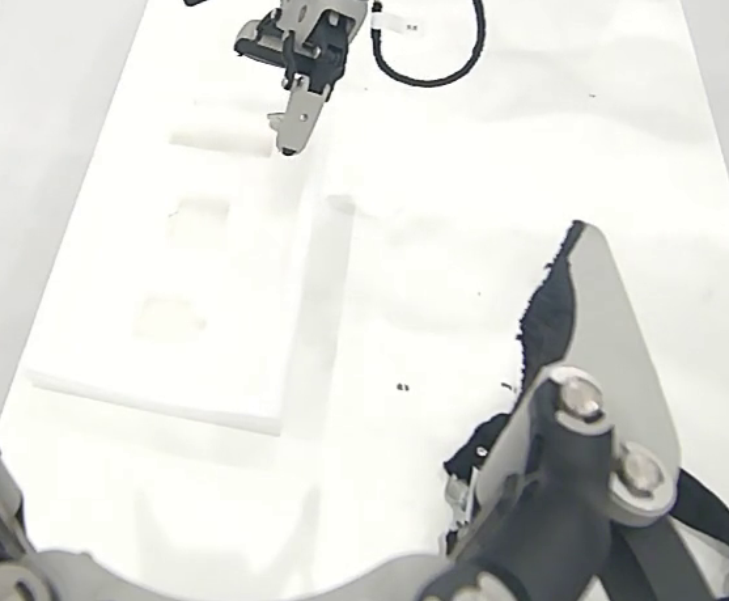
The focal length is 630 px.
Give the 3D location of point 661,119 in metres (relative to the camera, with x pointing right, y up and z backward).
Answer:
(0.291, 0.178, -0.647)

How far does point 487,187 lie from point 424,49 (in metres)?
0.178

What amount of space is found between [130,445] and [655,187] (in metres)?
0.511

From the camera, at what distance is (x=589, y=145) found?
627 millimetres

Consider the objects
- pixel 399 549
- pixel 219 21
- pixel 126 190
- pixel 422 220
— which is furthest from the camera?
pixel 219 21

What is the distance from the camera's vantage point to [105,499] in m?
0.453

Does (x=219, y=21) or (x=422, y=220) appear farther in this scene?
(x=219, y=21)

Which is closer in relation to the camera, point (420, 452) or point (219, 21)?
point (420, 452)

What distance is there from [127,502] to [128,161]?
283 millimetres

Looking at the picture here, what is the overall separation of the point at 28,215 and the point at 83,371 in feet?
2.973

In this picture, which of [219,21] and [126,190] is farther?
[219,21]

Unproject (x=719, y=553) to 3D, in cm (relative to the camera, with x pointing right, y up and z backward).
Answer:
(24.0, -17.0, -49.5)

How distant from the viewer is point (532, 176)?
1.991ft

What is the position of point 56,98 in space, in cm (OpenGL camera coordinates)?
(-70.4, 45.7, -130.6)

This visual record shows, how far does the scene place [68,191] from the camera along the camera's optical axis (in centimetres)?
122.5

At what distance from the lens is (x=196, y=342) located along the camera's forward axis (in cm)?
47.9

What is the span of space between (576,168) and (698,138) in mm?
130

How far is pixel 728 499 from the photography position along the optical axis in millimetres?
512

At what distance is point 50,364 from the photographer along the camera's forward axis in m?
0.452

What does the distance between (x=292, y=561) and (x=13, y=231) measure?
102.3cm

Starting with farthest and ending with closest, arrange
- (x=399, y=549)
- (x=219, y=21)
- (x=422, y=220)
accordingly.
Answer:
(x=219, y=21)
(x=422, y=220)
(x=399, y=549)

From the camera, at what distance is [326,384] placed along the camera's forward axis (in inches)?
20.09

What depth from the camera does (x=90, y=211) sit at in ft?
1.659
